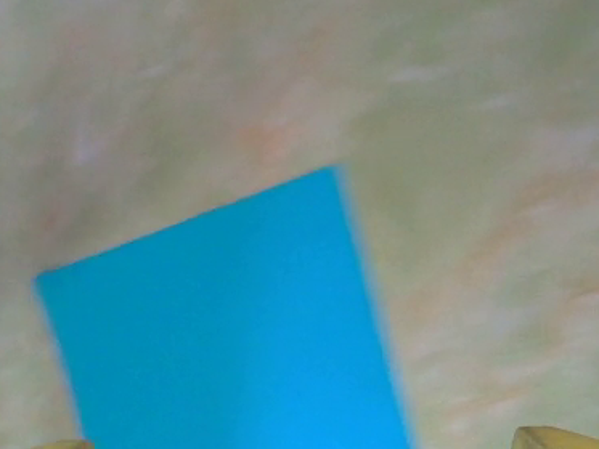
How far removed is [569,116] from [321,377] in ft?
0.45

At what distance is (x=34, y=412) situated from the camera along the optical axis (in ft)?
1.20

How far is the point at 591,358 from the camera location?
201 mm

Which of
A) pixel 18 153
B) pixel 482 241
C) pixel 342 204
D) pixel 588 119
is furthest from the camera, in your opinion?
pixel 18 153

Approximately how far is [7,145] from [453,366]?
10.96 inches

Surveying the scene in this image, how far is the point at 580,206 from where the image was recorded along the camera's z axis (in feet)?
0.66

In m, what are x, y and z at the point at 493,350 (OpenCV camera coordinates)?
(0.067, 0.044, 0.218)

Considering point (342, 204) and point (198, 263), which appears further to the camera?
point (198, 263)

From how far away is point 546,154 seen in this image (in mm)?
204

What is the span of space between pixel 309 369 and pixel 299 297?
0.03 metres

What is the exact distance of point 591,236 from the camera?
19.8cm

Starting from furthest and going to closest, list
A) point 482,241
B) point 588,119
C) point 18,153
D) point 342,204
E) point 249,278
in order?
point 18,153
point 249,278
point 342,204
point 482,241
point 588,119

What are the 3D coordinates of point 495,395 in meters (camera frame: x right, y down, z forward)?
(0.068, 0.060, 0.219)

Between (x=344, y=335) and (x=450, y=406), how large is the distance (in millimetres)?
48

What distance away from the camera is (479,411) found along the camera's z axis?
222mm

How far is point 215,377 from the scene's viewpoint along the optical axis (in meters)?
0.29

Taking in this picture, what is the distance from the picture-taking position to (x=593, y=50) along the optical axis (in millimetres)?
194

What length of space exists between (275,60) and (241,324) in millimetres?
115

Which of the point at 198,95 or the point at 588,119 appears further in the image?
the point at 198,95

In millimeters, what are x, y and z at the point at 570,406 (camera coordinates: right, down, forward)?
(89, 60, 206)

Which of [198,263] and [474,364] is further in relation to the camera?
[198,263]

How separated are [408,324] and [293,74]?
0.11 metres

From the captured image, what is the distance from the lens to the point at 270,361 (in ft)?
0.88
